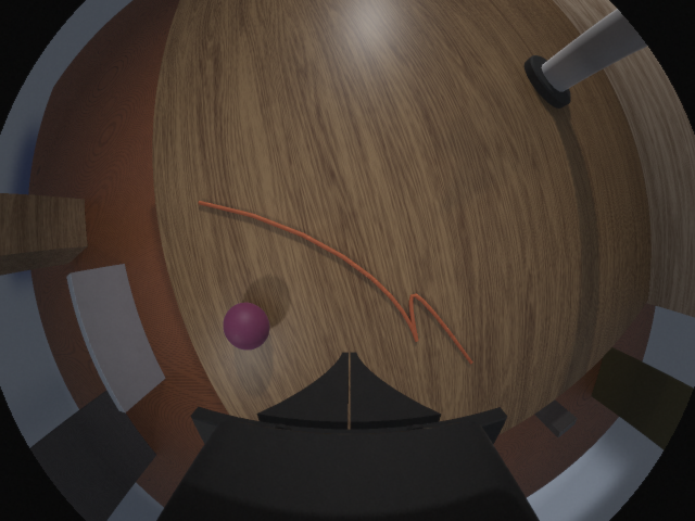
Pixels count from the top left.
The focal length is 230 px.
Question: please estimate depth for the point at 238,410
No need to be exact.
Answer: 0.22 m

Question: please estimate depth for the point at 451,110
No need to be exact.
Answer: 0.19 m

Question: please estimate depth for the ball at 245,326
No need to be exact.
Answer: 0.17 m

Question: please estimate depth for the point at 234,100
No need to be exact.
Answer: 0.18 m

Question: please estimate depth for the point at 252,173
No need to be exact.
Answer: 0.19 m

